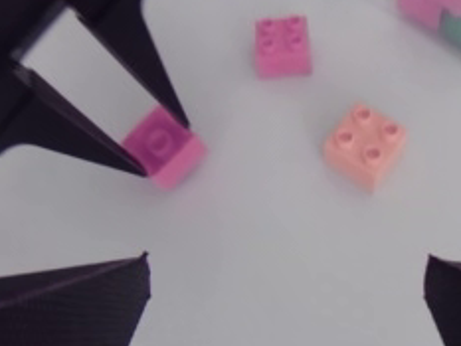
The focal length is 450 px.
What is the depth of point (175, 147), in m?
0.22
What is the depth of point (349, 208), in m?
0.22
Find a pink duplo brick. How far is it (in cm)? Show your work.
Pixel: (163, 145)
Endpoints: (139, 123), (189, 173)
Apparent span = sqrt((189 - 139)^2 + (173 - 123)^2) = 71 px
True span: about 3.7 cm
Depth = focal length * true span / apparent span = 450 * 3.7 / 71 = 23.5 cm
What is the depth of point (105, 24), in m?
0.16
